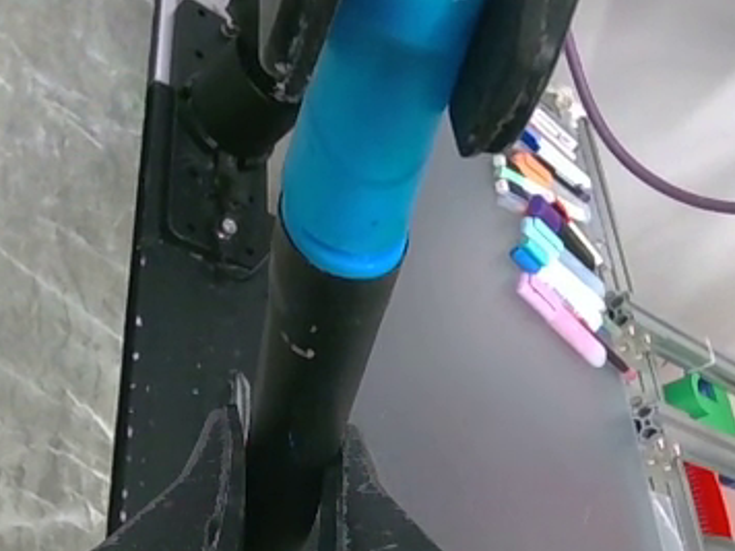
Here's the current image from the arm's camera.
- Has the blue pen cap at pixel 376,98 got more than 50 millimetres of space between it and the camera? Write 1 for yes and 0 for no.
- 1
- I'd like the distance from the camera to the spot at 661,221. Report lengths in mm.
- 1357 millimetres
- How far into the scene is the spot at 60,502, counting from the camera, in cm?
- 34.3 centimetres
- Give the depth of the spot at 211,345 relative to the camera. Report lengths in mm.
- 439 millimetres
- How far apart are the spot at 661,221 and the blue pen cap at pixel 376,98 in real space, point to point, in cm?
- 136.1 centimetres
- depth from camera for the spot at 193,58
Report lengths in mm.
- 531 millimetres
